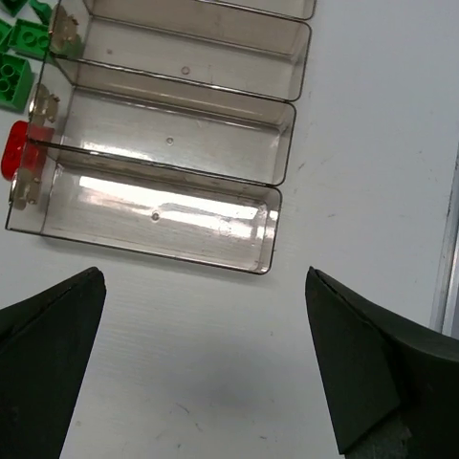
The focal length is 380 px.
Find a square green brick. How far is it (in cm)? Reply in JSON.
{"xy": [8, 85], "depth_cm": 37.1}
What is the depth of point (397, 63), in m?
0.408
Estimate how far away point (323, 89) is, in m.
0.401
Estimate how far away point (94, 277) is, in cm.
13.8
